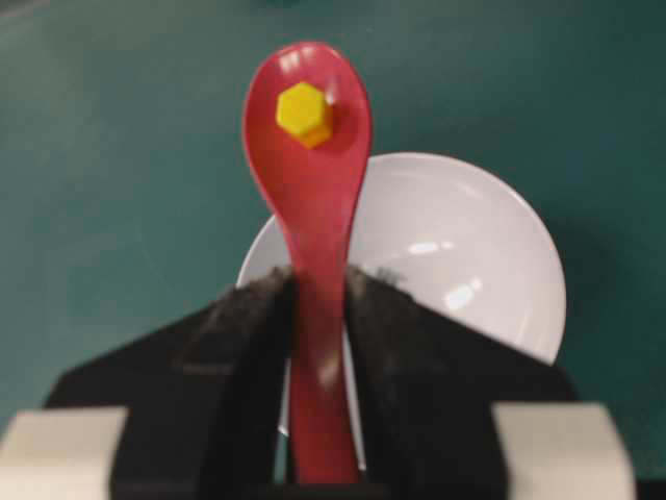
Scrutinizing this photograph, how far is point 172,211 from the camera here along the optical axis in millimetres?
427

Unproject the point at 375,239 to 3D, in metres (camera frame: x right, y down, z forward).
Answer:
(0.024, -0.011, 0.353)

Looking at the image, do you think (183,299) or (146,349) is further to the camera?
(183,299)

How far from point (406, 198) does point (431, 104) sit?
0.091 meters

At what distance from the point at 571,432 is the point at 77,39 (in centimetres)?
53.2

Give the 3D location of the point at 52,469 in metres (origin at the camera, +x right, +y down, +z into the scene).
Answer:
(-0.029, 0.022, 0.071)

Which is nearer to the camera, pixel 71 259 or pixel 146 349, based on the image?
pixel 146 349

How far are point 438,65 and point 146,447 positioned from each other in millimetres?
376

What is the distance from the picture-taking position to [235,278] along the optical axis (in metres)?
0.396

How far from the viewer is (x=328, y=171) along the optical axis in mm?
171

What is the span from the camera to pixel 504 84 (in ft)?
1.293

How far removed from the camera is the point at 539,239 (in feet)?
0.952

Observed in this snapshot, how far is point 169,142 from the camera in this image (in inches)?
17.74

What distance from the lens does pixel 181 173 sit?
1.435 feet

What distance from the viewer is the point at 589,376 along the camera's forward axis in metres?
0.322

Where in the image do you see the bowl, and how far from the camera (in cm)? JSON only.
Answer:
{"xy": [468, 261], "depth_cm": 33.7}

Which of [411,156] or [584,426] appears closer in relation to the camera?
[584,426]

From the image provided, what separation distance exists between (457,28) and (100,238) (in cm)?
26.2

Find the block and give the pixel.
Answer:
[304, 114]

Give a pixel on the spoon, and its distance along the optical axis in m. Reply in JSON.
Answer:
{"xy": [310, 177], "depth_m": 0.172}
